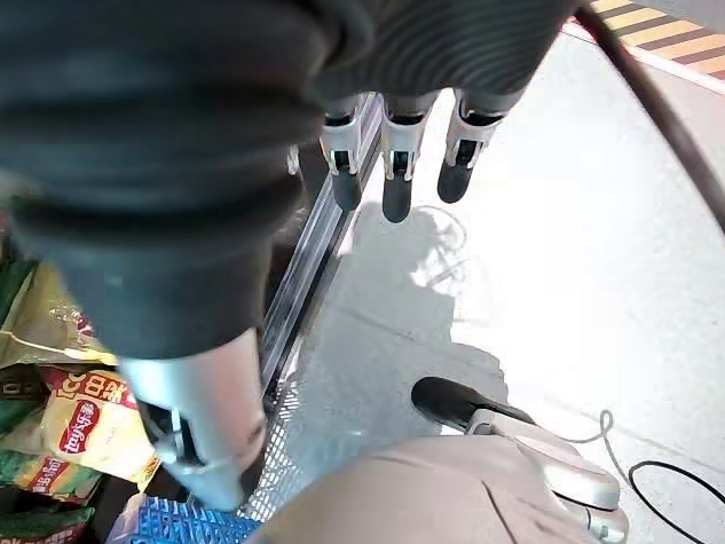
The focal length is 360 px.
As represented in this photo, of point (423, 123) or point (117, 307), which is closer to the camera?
point (117, 307)

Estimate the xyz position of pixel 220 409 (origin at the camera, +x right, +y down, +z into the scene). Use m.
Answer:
(-0.034, 0.033, 0.084)

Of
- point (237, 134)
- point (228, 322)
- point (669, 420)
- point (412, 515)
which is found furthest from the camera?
point (669, 420)

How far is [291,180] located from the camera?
7.1 cm

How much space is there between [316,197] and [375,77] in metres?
0.605

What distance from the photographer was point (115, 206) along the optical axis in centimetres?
5.5

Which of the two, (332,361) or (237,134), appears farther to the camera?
(332,361)

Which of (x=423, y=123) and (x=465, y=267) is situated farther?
(x=465, y=267)

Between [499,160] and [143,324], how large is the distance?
2.310 ft

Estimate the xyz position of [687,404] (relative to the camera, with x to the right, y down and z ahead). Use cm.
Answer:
(51.6, 21.2, 59.0)

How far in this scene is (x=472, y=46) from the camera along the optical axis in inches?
2.88

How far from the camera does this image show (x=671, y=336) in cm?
60.9

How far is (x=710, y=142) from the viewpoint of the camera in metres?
0.661

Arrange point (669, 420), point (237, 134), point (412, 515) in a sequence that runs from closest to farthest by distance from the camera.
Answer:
1. point (237, 134)
2. point (412, 515)
3. point (669, 420)

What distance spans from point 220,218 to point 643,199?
0.778 meters

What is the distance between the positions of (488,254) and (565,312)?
156 mm

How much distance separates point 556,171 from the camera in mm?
665

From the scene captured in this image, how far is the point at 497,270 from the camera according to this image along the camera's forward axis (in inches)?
25.43

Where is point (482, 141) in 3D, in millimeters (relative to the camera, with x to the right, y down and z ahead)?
(49, -54, 156)

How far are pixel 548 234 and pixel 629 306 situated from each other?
0.569ft

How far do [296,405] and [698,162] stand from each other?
0.602 meters

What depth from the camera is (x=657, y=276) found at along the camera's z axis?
626mm

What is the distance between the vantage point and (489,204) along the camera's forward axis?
66.5 centimetres
